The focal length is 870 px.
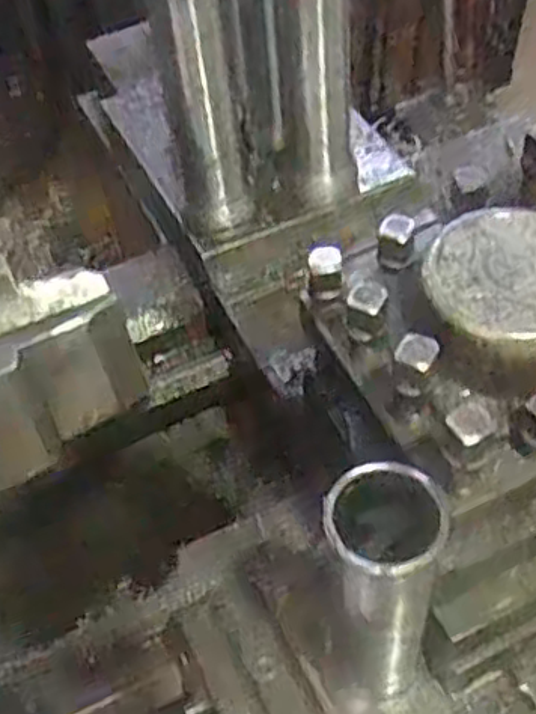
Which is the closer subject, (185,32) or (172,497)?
(185,32)

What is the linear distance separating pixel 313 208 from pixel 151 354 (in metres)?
0.170

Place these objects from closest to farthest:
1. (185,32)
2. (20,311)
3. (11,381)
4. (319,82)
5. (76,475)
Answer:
(11,381), (20,311), (185,32), (319,82), (76,475)

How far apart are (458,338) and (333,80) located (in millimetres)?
291

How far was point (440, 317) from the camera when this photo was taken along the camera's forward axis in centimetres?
38.9

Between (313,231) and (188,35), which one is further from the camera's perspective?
(313,231)

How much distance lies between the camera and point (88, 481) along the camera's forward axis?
722 mm

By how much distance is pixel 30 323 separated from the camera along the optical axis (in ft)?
1.569

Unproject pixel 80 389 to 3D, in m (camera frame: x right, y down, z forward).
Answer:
(-0.101, 0.018, 0.471)

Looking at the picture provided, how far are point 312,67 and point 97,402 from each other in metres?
0.280

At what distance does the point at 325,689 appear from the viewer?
1.626ft

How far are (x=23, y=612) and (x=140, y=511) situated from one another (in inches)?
4.85

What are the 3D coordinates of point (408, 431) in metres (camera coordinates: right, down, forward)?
(0.065, 0.035, 0.401)

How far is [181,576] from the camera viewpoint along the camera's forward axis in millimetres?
582

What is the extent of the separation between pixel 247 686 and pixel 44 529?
26.3 centimetres

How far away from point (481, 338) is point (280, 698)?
254 millimetres

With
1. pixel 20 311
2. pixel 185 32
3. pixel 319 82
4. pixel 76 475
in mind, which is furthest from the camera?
pixel 76 475

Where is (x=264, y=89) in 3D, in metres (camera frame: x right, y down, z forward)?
(-0.003, -0.200, 0.669)

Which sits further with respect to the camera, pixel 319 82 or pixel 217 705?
pixel 319 82

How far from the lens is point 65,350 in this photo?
0.462m

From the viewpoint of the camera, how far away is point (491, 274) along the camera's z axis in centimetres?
39.7

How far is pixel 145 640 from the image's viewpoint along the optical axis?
21.64 inches

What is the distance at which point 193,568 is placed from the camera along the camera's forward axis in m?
0.584
